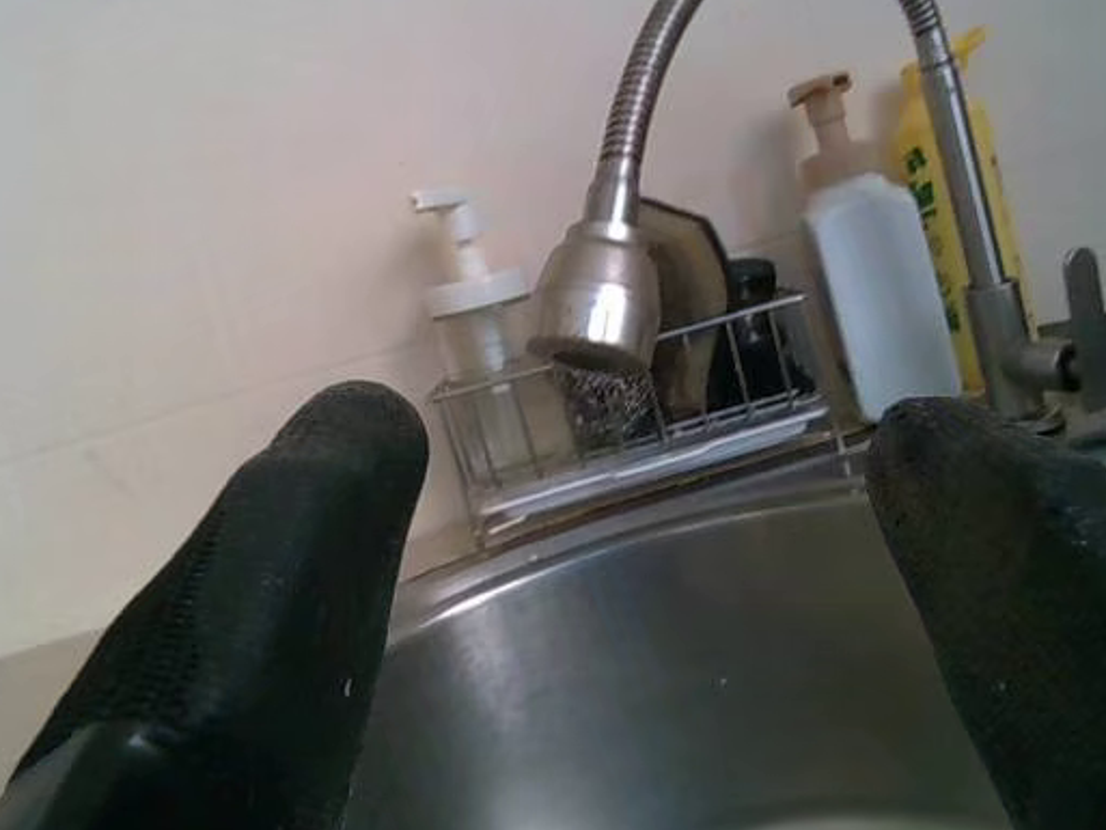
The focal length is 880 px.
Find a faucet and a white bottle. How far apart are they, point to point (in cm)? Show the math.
Faucet: at (596, 292), depth ≈ 26.0 cm
White bottle: at (859, 216), depth ≈ 45.4 cm
Difference in the image plane ≈ 14.5 cm
Depth difference = 45.4 - 26.0 = 19.4 cm
Total distance = sqrt(difference in the image plane^2 + depth difference^2) = sqrt(14.5^2 + 19.4^2) = 24.2 cm
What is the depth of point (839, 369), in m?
0.479
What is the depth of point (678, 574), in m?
0.427
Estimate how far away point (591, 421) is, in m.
0.463
